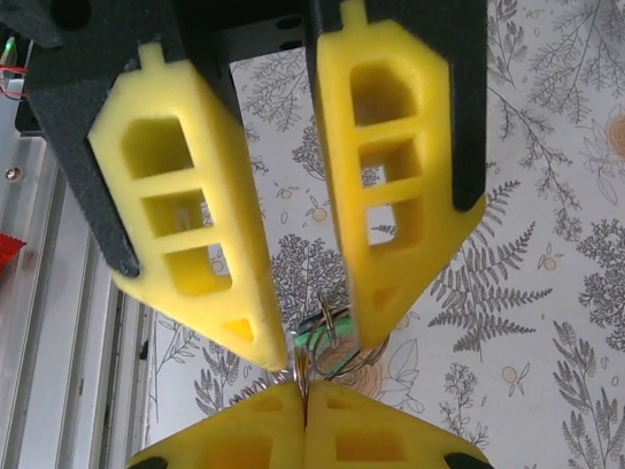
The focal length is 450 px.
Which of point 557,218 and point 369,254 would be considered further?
point 557,218

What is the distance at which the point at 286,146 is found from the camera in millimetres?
306

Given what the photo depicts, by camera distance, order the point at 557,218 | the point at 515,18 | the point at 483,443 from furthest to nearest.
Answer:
the point at 515,18, the point at 557,218, the point at 483,443

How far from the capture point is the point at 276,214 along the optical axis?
11.35 inches

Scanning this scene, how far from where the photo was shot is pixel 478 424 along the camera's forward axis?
0.244 metres

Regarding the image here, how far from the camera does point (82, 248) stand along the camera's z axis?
0.920 ft

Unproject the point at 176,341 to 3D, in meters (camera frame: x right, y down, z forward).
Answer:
(-0.080, 0.063, 0.259)

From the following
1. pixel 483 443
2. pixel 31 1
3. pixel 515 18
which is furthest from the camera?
pixel 515 18

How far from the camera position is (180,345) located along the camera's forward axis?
259mm

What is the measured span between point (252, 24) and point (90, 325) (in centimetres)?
22.9

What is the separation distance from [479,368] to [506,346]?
21mm

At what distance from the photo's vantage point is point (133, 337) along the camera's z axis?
0.269 m

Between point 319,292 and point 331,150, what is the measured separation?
20.2 cm

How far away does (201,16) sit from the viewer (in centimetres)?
9.0

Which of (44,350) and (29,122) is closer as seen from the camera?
(44,350)

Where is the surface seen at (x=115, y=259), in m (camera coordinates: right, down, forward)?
(-0.035, 0.004, 0.079)

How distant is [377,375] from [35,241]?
229 millimetres

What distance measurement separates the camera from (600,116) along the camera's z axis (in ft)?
1.032

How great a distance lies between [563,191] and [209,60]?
27.7 centimetres

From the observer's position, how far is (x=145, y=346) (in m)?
0.268

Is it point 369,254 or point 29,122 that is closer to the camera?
point 369,254

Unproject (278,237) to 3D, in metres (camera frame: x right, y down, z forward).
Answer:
(-0.021, 0.002, 0.283)

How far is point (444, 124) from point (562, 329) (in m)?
0.236
